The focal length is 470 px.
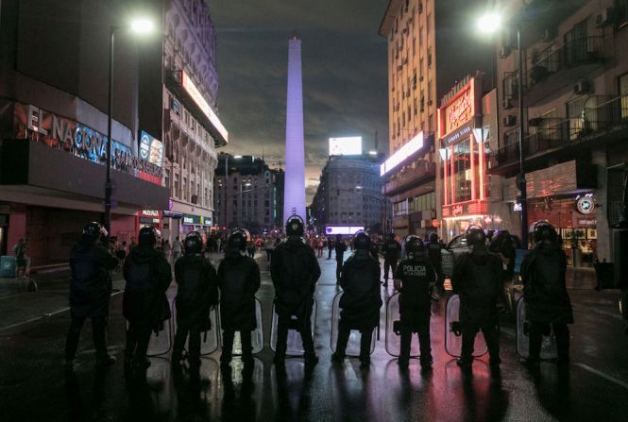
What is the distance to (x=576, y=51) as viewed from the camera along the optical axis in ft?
65.0

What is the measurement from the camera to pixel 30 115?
1936 centimetres

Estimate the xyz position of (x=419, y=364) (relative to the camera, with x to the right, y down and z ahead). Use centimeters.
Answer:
(137, 200, 613)

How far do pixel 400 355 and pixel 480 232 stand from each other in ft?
6.29

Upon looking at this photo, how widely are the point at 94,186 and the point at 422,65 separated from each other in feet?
121

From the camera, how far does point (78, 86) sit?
75.5 ft

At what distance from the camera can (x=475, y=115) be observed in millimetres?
32219

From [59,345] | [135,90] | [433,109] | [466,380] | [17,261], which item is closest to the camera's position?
[466,380]

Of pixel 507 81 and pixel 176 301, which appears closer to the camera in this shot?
pixel 176 301

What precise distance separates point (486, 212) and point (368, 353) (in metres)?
27.1

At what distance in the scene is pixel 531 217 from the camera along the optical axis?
2595 centimetres

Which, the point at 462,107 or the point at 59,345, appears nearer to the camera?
the point at 59,345

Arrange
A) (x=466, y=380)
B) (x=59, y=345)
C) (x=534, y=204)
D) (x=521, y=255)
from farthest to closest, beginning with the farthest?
(x=534, y=204) > (x=521, y=255) > (x=59, y=345) > (x=466, y=380)

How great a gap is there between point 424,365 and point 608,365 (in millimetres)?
2467

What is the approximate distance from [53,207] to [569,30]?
25464 mm

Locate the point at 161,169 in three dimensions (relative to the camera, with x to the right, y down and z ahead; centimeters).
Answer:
(-1109, -301, 3422)

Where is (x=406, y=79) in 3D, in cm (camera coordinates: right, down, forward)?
(1083, -1537, 5528)

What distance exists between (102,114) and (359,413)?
25.6 metres

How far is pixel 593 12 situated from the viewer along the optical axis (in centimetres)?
1970

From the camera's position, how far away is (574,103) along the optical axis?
21422mm

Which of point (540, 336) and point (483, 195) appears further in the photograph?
point (483, 195)

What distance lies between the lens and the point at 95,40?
24.8 m

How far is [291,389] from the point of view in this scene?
5.12 meters
